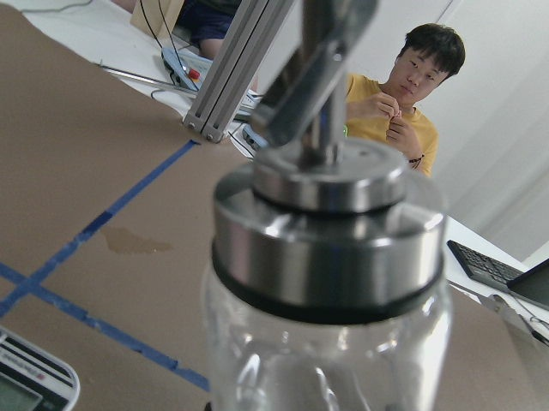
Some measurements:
Q: When you look at this photo, can you tell me which of the two, the point at (480,322) or the point at (200,390), is positioned farther away from the camera that took it?
A: The point at (480,322)
Q: distance the point at (492,362) and the point at (216,97)
A: ~559 millimeters
Q: Who is nearer to the camera, the point at (492,362) or the point at (141,378)?
A: The point at (141,378)
Q: Which one is farther, camera-wise: the point at (164,212) or the point at (41,33)?
A: The point at (41,33)
Q: What's the depth of the point at (216,97) in this frame?
A: ~591 millimeters
